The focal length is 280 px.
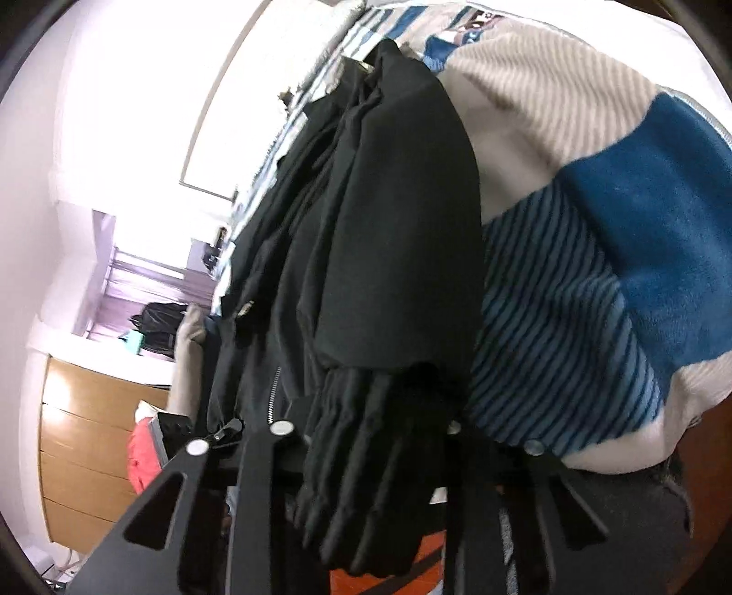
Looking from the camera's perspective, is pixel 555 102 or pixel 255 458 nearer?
pixel 255 458

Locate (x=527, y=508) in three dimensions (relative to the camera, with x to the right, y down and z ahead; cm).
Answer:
(4.6, 5.7, 5.4)

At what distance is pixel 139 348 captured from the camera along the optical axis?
7.004ft

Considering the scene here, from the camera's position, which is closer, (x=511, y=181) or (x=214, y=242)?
(x=511, y=181)

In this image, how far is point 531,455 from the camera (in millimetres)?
70

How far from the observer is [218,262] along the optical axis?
7.055 feet

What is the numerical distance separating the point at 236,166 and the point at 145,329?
1903 mm

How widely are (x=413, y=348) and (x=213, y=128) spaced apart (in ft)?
7.161

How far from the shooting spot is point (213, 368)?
26.85 inches

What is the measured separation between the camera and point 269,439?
78 millimetres

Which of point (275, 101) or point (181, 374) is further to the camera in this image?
point (275, 101)

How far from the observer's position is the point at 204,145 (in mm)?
1582

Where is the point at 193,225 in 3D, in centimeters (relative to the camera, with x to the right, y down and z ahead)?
(-158.2, -73.1, 216.7)

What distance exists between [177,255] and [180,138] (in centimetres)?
265.4

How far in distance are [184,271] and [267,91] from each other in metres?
3.354

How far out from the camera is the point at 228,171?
1.828m

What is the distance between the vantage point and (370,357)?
0.090 metres
